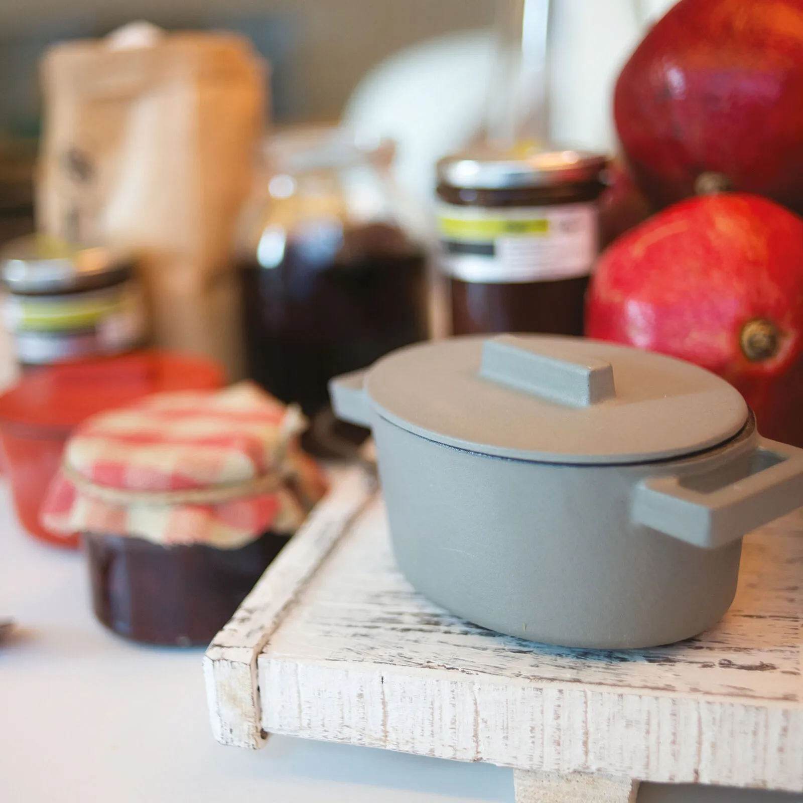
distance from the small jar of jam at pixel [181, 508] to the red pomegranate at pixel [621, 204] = 240 millimetres.
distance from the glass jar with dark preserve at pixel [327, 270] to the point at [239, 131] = 116 millimetres.
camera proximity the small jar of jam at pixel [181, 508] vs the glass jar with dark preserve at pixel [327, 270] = The small jar of jam.
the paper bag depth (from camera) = 673 millimetres.
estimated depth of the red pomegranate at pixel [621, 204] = 595 millimetres.
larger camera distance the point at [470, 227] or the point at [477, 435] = The point at [470, 227].
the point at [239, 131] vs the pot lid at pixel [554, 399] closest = The pot lid at pixel [554, 399].
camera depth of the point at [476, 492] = 403 millimetres.
